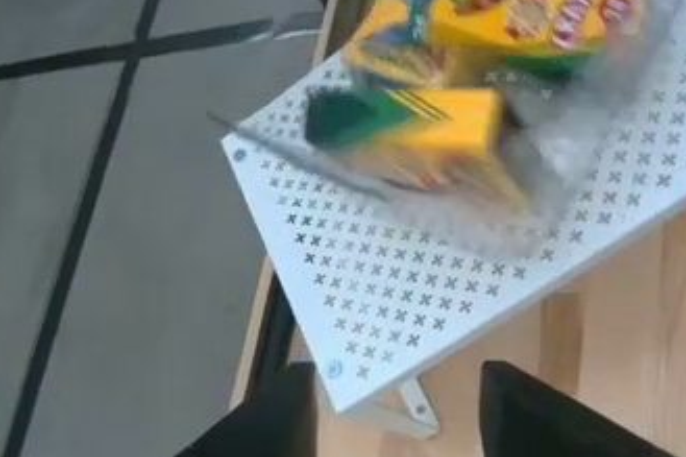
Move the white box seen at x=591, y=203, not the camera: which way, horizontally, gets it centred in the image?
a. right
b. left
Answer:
b
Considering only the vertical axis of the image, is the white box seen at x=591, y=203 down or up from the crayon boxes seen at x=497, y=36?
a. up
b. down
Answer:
b
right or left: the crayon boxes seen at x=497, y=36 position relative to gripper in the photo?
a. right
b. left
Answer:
a
